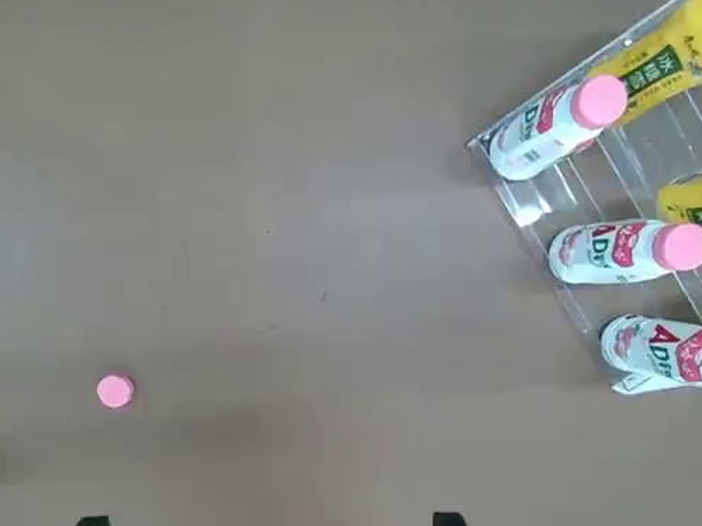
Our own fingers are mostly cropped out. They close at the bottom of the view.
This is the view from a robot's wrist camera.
Prompt: Aligning with the bottle at (x=560, y=121). Lateral correction? Vertical correction?
1) right: 22.3 cm, up: 19.3 cm
2) left: 22.3 cm, up: 19.3 cm
3) right: 22.3 cm, down: 19.3 cm
4) left: 22.3 cm, down: 19.3 cm
Response: 1

Prompt: Is the fingertip distance to the pink cap at (x=601, y=99) shorter than 70 cm?
1) No
2) Yes
Response: 2

Prompt: Estimate the camera's range to the bottle at (x=560, y=121).
1) 93.0 cm
2) 46.1 cm
Response: 2

